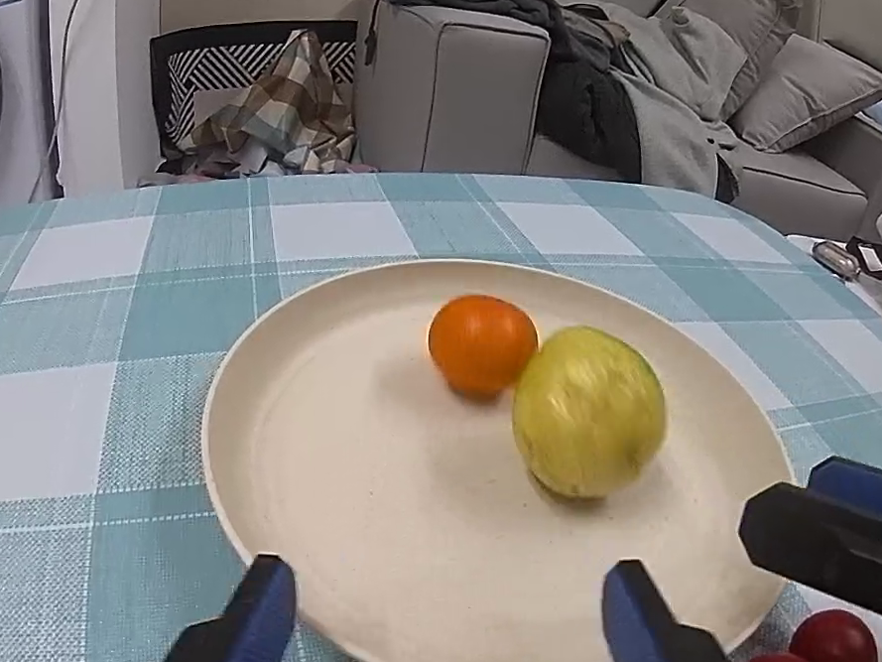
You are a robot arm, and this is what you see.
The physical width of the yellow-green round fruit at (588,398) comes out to 0.048 m.
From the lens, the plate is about 0.175 m away.
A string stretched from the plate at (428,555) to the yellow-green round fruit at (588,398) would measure 0.065 m.
